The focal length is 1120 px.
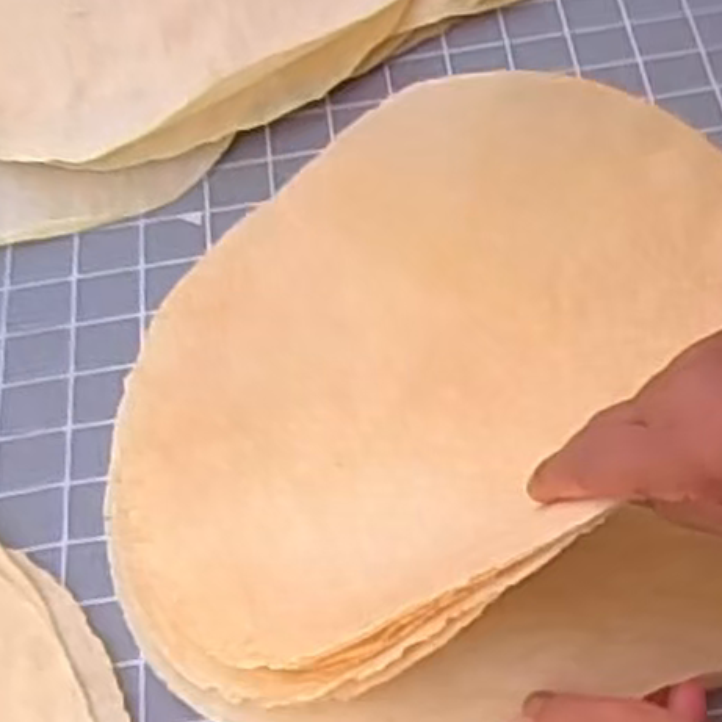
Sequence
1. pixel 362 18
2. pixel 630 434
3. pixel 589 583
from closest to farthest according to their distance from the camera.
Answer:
pixel 630 434
pixel 589 583
pixel 362 18

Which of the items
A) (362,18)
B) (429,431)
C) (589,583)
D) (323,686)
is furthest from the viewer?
(362,18)

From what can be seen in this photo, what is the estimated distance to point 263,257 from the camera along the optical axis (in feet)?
2.068

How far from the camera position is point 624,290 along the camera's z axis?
1.906ft

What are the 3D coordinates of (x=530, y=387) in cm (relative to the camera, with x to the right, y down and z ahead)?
(8.5, 1.3, 56.1)

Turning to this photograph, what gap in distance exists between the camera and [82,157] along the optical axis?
0.699 m

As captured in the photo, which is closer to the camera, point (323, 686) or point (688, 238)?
point (323, 686)

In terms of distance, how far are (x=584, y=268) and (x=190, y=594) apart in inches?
10.16

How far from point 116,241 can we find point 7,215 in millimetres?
69

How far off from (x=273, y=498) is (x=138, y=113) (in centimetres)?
27.3

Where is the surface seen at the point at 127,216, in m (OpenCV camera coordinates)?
(-0.138, -0.085, 0.692)

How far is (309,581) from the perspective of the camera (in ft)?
1.659

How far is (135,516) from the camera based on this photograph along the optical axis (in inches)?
22.16

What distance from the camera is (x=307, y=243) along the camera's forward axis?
0.625 m

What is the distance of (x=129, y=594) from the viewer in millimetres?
546

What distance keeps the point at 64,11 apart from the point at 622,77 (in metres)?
0.353

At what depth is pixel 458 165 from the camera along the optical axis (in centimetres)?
59.7

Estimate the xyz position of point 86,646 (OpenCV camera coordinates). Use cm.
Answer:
(-13.0, 13.6, 53.4)

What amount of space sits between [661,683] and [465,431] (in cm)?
17.0

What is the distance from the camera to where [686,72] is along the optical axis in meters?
0.705

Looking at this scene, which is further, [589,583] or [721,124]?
[721,124]

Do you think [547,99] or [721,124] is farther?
[721,124]

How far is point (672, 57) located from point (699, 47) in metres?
0.019
